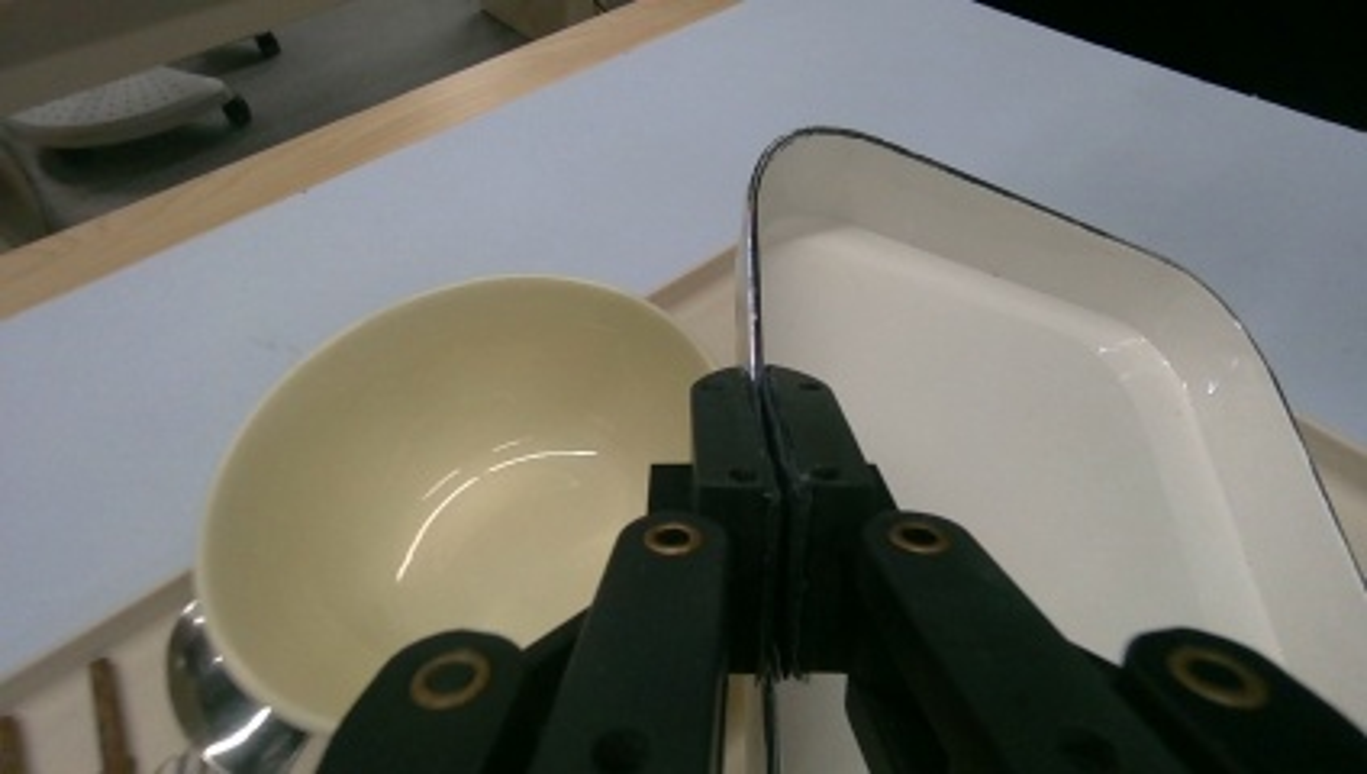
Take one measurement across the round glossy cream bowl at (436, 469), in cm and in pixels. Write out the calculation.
Physical span ~ 12.0 cm
Opposite edges: (201, 605), (697, 357)
Apparent span = sqrt((697 - 201)**2 + (605 - 357)**2) = 555 px
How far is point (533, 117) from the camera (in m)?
0.377
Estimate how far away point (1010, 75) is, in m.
0.381
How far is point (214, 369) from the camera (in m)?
0.274
